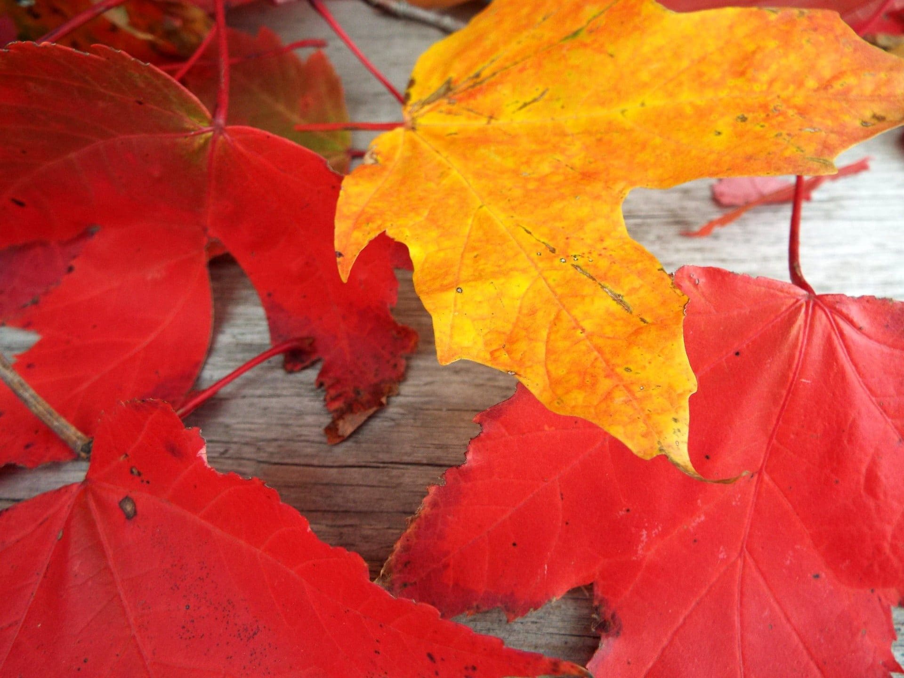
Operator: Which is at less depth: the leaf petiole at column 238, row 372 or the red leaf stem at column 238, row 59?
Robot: the leaf petiole
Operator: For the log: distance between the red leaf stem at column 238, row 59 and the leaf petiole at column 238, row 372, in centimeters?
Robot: 6.2 centimeters
